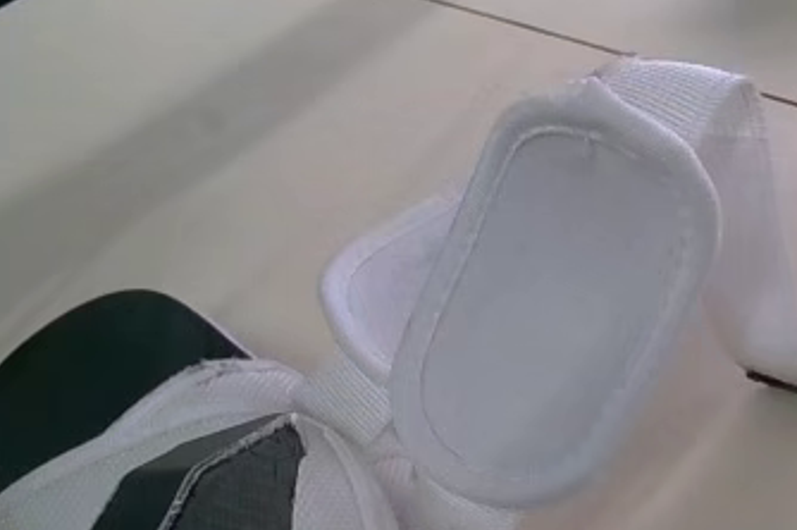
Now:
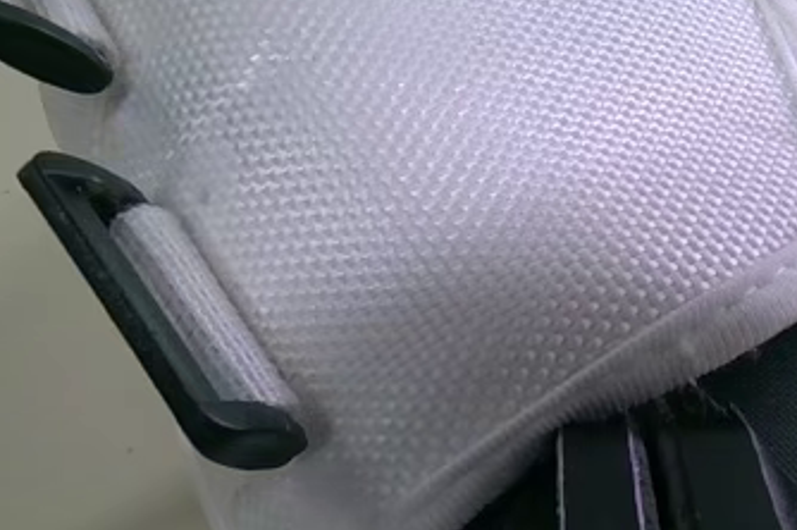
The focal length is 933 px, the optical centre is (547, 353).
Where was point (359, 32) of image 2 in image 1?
out of view
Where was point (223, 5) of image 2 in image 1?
out of view
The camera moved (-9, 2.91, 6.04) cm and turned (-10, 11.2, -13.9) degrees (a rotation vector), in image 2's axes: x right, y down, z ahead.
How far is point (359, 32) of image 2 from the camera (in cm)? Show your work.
Match in image 1: out of view, so can't triangulate
Estimated depth ~ 9.1 cm
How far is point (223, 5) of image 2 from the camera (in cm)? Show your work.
Match in image 1: out of view, so can't triangulate
Estimated depth ~ 9.5 cm
